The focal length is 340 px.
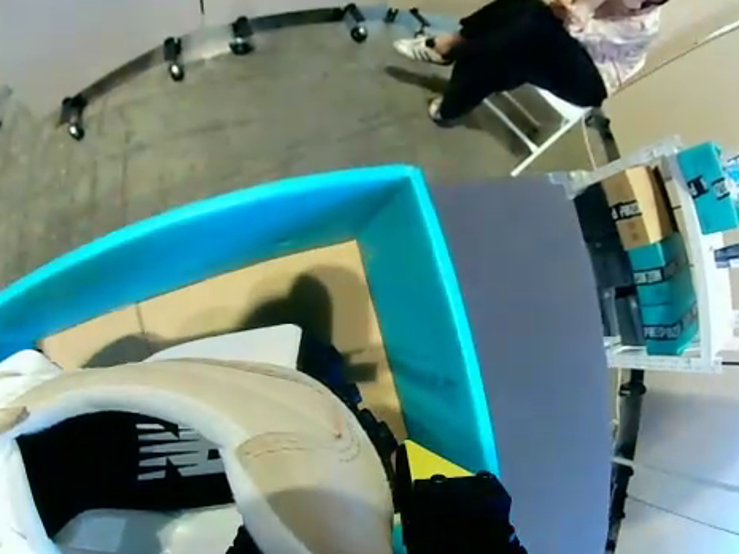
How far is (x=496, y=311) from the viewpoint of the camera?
34.3 centimetres

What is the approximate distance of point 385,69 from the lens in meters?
1.305

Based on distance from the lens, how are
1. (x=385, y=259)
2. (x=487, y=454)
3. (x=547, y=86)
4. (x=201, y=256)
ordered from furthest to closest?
(x=547, y=86) → (x=385, y=259) → (x=201, y=256) → (x=487, y=454)

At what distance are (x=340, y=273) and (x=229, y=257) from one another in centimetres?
10.3

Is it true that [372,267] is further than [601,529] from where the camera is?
No

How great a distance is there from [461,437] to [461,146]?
135.7cm

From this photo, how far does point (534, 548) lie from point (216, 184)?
4.139 feet

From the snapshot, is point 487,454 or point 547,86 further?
point 547,86

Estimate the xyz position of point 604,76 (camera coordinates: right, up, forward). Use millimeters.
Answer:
(834, 773, 832)

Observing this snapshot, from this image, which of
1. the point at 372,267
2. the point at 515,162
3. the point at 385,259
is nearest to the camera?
the point at 385,259

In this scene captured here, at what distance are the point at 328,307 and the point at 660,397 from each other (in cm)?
189.6

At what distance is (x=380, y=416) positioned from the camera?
0.289 metres

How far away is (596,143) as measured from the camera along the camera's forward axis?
165.8 centimetres

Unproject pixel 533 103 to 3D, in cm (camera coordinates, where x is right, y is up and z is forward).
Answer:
(88.5, 99.6, 152.4)

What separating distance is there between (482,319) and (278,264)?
0.696ft

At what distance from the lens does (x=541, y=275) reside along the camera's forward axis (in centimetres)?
36.8

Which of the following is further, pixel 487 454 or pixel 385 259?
pixel 385 259

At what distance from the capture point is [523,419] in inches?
13.08

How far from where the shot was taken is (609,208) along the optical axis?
3.374 feet

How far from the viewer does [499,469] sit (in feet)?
1.032

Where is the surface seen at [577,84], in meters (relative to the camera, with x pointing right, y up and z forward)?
(0.711, 0.708, 0.866)

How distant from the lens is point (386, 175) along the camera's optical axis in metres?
0.175

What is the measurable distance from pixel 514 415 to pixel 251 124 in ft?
4.020
